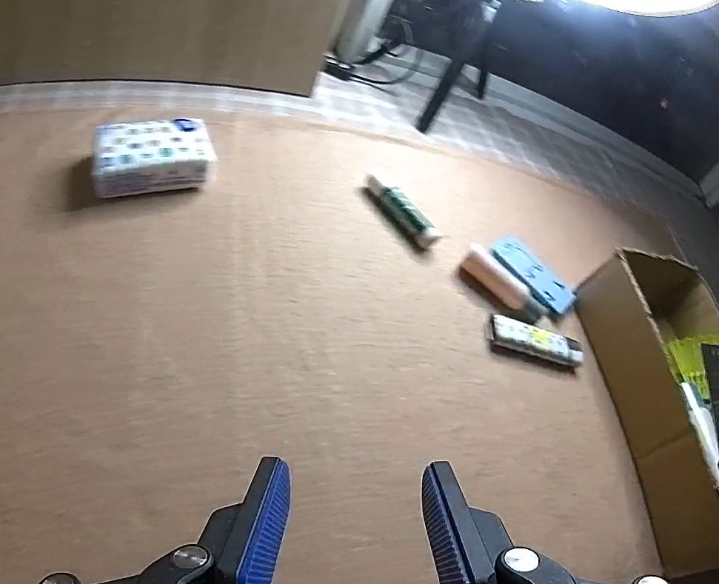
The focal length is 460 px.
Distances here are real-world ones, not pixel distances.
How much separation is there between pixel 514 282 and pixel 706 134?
0.804m

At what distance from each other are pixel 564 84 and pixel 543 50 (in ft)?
0.254

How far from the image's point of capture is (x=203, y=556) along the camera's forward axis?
0.070 meters

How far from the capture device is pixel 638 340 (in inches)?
11.23

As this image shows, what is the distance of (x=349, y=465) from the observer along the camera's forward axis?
8.24 inches

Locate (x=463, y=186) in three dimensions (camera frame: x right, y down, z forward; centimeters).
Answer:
(9.2, -9.5, 39.2)

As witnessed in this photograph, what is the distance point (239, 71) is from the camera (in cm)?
36.5

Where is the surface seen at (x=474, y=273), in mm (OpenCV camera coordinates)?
(80, -14, 315)

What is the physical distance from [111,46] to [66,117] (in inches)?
3.14

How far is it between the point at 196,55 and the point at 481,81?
0.353 meters

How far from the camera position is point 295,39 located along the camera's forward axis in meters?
0.357

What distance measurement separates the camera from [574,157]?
572mm

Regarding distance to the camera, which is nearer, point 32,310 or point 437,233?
point 32,310

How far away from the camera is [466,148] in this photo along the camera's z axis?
17.63 inches

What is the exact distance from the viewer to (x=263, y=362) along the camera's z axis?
0.226 m

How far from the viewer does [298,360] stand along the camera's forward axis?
9.21 inches

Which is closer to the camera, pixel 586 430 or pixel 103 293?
pixel 103 293

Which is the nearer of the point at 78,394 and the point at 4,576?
the point at 4,576

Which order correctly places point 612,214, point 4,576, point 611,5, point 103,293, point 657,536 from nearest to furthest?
1. point 4,576
2. point 103,293
3. point 657,536
4. point 611,5
5. point 612,214

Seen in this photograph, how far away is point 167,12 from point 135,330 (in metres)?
0.277

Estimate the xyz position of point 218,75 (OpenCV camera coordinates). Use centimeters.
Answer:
(-12.3, -19.7, 36.1)

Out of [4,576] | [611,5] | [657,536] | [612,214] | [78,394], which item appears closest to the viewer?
[4,576]

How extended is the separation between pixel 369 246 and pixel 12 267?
22.5 centimetres
